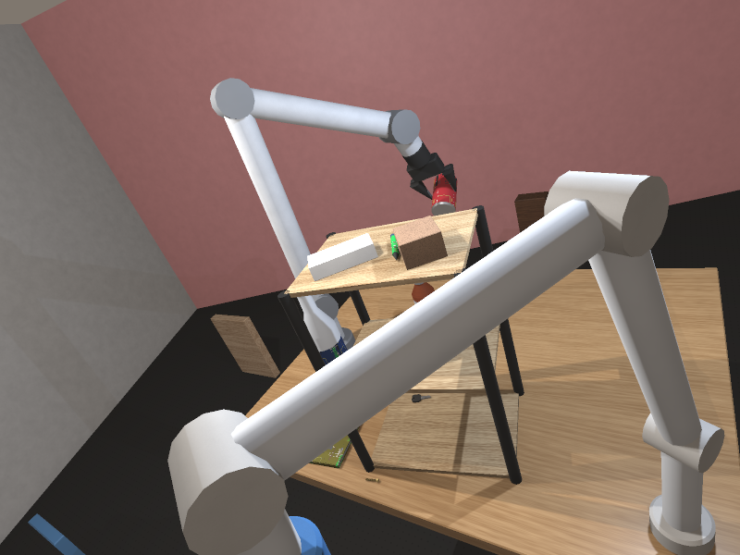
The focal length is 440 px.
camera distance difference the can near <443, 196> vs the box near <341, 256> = 526 mm
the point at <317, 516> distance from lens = 1864 mm
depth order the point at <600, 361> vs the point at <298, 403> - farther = the point at <600, 361>
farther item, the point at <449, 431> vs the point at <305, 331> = the point at <449, 431>
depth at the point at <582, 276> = 1145 mm
